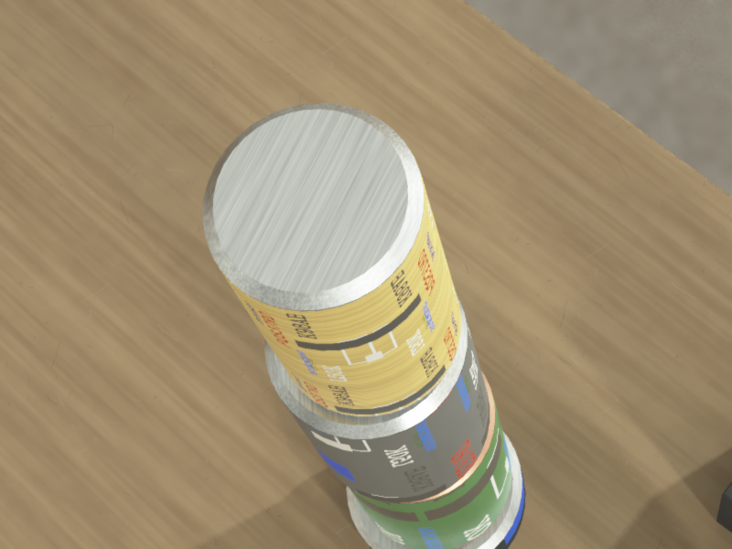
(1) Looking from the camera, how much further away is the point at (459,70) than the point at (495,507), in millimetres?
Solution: 146
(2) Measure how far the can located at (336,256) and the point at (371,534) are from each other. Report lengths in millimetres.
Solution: 345
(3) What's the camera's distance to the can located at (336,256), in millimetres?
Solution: 484
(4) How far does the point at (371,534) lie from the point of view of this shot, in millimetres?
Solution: 804
